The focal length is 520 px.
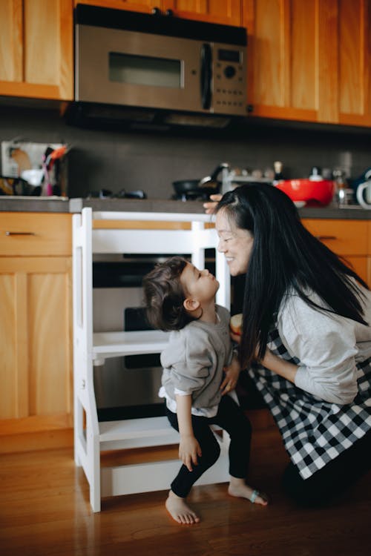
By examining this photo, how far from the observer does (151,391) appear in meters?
1.86

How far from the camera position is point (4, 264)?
1.83 metres

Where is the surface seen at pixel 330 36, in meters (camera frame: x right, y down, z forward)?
(0.71, -1.18, 2.54)

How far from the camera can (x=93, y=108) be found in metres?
2.27

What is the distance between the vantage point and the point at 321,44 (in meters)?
2.53

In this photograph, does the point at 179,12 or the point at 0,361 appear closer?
the point at 0,361

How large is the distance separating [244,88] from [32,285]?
1.33 m

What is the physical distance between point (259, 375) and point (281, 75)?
1.56m

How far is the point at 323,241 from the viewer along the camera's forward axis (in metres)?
2.25

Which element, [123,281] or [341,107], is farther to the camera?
[341,107]

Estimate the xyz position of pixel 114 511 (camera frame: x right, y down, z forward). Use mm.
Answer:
(-193, 637, 1411)

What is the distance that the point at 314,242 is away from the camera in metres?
1.33

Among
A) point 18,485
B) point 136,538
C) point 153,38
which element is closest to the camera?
point 136,538

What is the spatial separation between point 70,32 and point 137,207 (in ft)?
2.69

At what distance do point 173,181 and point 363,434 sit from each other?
1610mm

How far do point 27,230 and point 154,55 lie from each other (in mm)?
994

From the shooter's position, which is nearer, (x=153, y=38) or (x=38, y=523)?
(x=38, y=523)

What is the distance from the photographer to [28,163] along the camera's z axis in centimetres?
233

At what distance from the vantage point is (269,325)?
1.38 m

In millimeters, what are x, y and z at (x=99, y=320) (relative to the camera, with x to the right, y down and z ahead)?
(-299, 147, 1792)

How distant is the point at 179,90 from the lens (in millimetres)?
2311

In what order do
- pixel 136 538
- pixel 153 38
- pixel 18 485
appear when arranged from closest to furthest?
pixel 136 538 < pixel 18 485 < pixel 153 38

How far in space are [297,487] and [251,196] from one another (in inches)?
31.9
